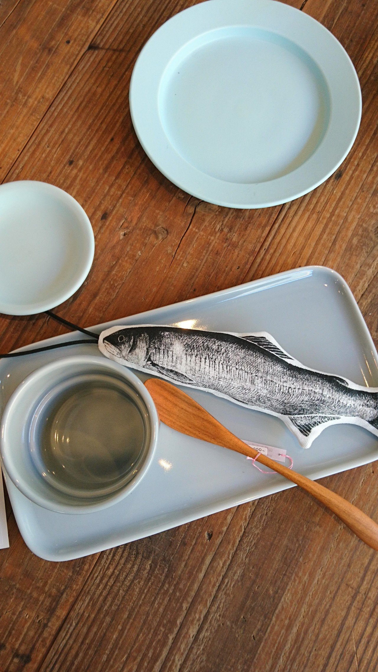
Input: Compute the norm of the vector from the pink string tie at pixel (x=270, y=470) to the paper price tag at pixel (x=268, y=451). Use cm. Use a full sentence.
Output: Going straight from the pink string tie at pixel (x=270, y=470) to the paper price tag at pixel (x=268, y=451) covers 1.6 cm.
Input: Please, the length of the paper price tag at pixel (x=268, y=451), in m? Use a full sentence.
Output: Measured end to end, the paper price tag at pixel (x=268, y=451) is approximately 0.038 m.
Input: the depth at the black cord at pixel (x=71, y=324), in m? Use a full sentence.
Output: Looking through the camera, the black cord at pixel (x=71, y=324) is about 0.403 m away.
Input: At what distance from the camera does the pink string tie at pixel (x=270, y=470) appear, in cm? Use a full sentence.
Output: Looking through the camera, the pink string tie at pixel (x=270, y=470) is about 39.6 cm away.
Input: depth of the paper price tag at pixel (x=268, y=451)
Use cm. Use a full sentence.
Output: The distance between the lens and the paper price tag at pixel (x=268, y=451) is 39.7 cm.
